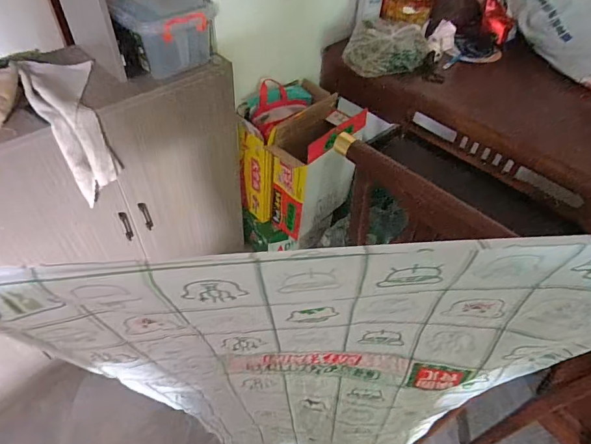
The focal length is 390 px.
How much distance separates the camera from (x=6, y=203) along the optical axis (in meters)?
0.851

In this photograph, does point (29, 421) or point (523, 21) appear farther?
point (523, 21)

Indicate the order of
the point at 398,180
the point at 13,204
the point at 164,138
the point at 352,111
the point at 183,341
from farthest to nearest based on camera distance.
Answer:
the point at 352,111 → the point at 164,138 → the point at 13,204 → the point at 398,180 → the point at 183,341

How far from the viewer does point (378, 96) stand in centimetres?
143.8

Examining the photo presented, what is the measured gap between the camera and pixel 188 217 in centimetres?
130.5

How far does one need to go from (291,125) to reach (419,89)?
0.465 metres

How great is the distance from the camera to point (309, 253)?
0.840 feet

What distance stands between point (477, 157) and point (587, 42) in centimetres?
51.8

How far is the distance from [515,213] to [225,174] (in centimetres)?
100.3

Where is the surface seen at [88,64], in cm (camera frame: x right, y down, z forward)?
(-52.9, -40.0, 99.7)

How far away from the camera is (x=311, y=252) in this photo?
256 millimetres

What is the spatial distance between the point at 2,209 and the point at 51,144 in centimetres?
17.9

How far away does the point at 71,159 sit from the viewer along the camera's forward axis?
2.916 feet

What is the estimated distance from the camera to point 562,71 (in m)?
1.304

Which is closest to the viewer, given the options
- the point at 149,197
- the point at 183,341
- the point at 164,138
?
the point at 183,341

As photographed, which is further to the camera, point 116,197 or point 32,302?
point 116,197

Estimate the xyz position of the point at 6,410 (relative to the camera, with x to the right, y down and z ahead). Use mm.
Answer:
(-877, 571, 1185)

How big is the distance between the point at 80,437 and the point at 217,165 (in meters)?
0.943

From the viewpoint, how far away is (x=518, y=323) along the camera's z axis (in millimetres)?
373

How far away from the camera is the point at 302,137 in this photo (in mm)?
1298

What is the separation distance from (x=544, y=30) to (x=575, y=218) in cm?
64.1

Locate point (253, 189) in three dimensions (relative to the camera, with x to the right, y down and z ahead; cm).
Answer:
(-15.8, -12.0, 146.0)

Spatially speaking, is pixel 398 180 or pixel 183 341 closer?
pixel 183 341
